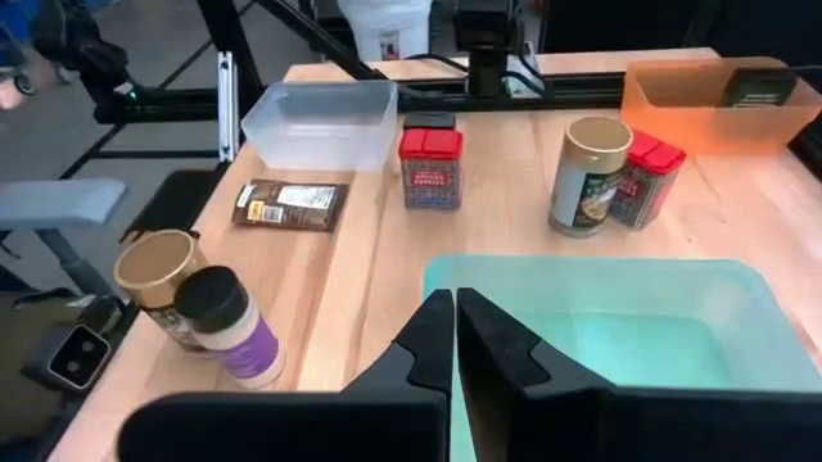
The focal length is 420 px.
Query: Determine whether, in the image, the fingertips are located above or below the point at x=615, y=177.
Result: below
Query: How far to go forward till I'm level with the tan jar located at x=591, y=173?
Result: approximately 272 mm
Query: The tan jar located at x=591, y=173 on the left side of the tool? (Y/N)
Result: N
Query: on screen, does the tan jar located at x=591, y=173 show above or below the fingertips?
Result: above
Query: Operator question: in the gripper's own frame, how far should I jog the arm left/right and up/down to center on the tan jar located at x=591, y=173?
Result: right: 148 mm, down: 25 mm
